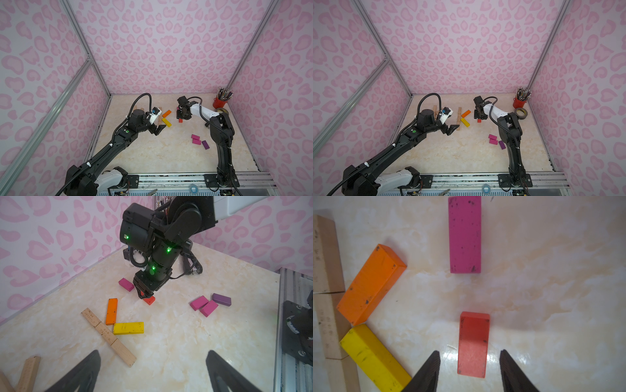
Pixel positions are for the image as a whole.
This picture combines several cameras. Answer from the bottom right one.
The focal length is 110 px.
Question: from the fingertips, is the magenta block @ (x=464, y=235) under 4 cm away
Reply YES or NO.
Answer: NO

